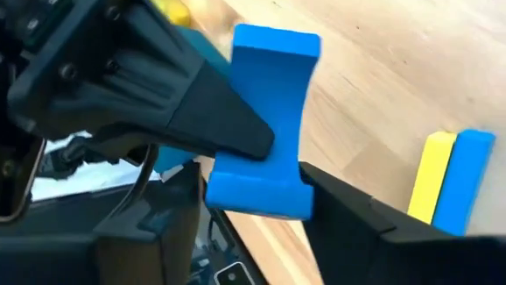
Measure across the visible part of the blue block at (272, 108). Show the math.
Physical size ≈ 6.0 cm
Edge pixels: (257, 214), (284, 30)
Size in the image = sqrt((284 - 257)^2 + (214 - 30)^2) = 186 px
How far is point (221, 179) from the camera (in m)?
0.088
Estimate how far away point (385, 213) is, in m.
0.064
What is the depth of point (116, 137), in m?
0.121
